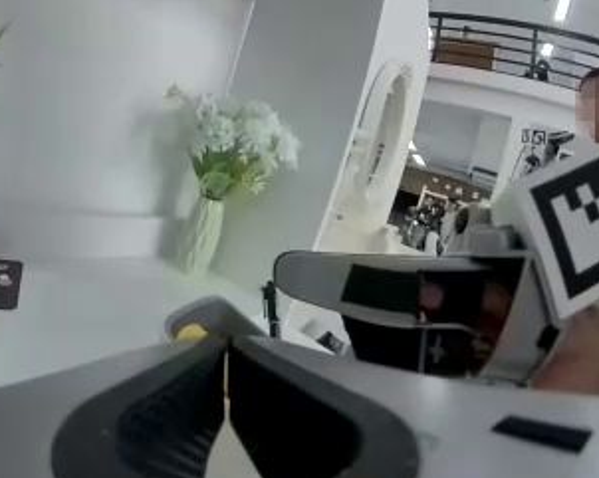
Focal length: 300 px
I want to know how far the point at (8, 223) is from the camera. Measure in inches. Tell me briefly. Around 9.8 inches.
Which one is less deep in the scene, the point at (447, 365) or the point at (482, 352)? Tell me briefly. The point at (482, 352), by the look of it.
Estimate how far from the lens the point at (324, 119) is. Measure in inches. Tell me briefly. Around 15.9 inches.
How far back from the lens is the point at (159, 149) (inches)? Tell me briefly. Roughly 16.4 inches from the viewpoint.
